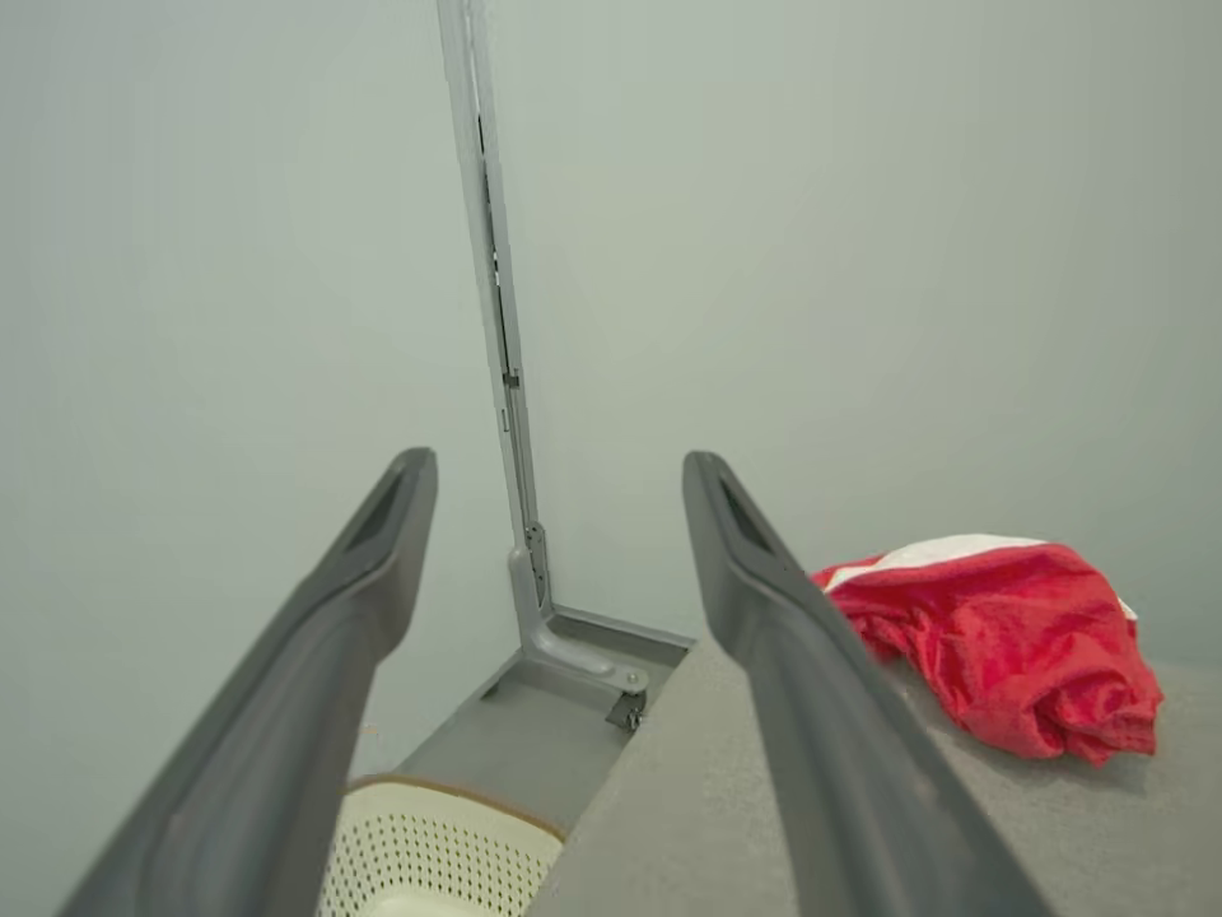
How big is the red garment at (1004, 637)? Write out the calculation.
Real size ≈ 12.9 cm
Opposite edges: (944, 710), (1076, 553)
Size in pixels = √((1076 - 944)² + (710 - 553)²) = 205 px
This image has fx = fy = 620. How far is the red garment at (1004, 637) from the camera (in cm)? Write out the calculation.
Depth = focal length · real size / size in pixels = 620 · 12.9 / 205 = 39.0 cm
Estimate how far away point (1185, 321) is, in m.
0.56
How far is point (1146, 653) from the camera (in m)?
0.65
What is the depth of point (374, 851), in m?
0.67
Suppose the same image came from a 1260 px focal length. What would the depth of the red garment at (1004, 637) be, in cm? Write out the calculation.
Depth = focal length · real size / size in pixels = 1260 · 12.9 / 205 = 79.3 cm
